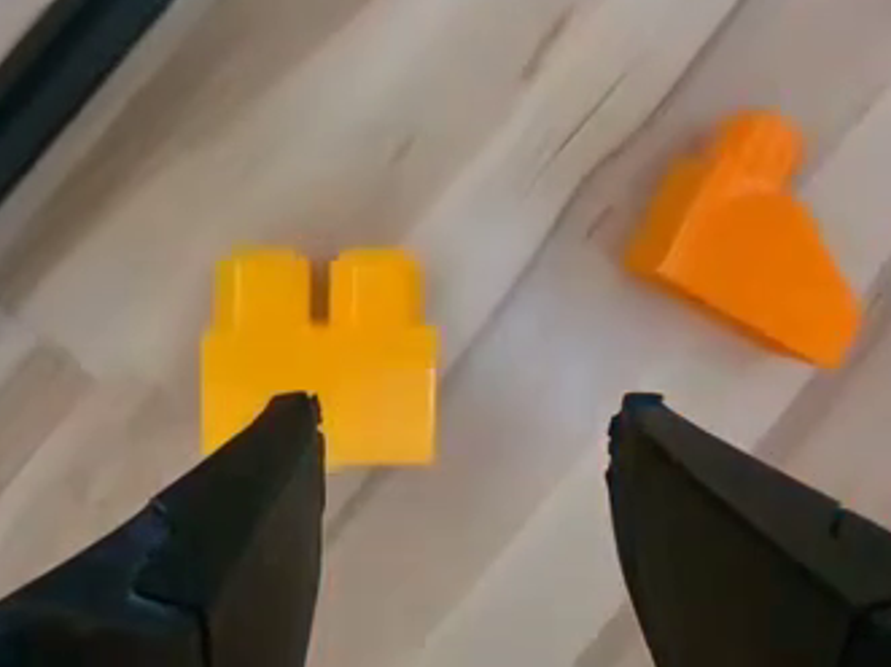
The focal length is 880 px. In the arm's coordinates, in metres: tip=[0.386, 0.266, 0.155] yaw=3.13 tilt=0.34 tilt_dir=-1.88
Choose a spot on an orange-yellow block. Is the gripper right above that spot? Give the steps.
Orange-yellow block: at (356, 361)
Spot straight below the gripper: (381, 342)
Error right in the image ~ -0.006 m
Error up in the image ~ -0.005 m
Image right, in the arm's axes = (cos(yaw), sin(yaw)) = (cos(3.13), sin(3.13)) = (-1.000, 0.012)
Image up, in the arm's axes = (-sin(yaw), cos(yaw)) = (-0.012, -1.000)
Move = error right * image right + error up * image up = -0.006 * (-1.000, 0.012) + (-0.005) * (-0.012, -1.000) = (0.006, 0.005) m
New position = tip + move = (0.386, 0.266) + (0.006, 0.005) = (0.392, 0.271) m
Distance to move = sqrt(0.006**2 + 0.005**2) = 0.008 m
Lined up (within 0.02 m)? 0.008 < 0.02, so yes
